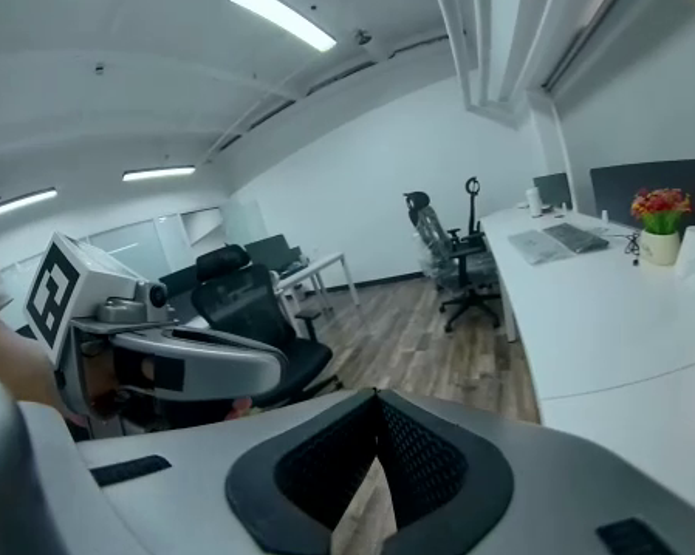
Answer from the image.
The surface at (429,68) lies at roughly 229.2 centimetres from the camera.
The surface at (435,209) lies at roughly 285.1 centimetres from the camera.
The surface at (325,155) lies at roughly 333.9 centimetres from the camera.
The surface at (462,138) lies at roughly 241.3 centimetres from the camera.
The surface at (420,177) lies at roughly 280.9 centimetres from the camera.
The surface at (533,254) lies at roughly 66.2 centimetres from the camera.
